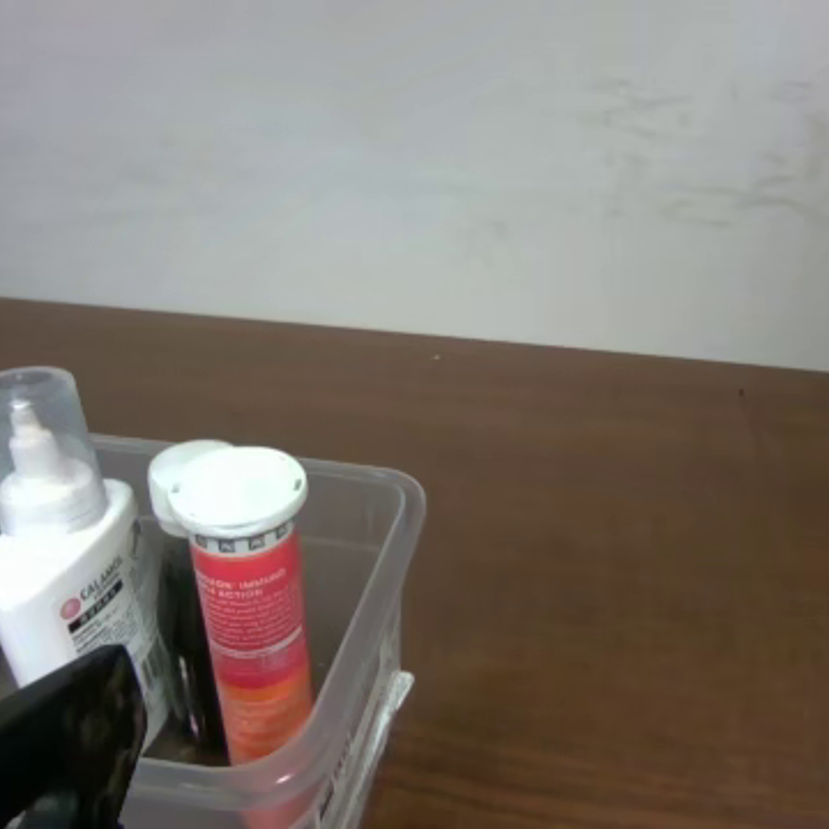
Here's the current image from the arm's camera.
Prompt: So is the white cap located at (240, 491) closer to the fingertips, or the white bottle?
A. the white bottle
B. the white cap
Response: B

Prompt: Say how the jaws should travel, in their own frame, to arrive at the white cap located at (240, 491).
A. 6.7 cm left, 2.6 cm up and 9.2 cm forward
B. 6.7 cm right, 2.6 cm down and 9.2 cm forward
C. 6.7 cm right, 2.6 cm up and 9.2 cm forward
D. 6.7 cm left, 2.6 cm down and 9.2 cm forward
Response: D

